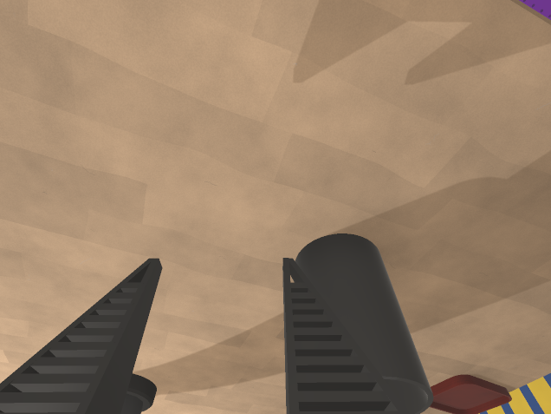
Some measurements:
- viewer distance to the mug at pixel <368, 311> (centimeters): 18.4
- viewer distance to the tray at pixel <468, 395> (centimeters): 42.2
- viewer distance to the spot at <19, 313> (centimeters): 31.2
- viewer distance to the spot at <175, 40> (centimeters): 15.8
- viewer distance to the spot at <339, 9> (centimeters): 14.9
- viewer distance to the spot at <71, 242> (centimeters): 24.9
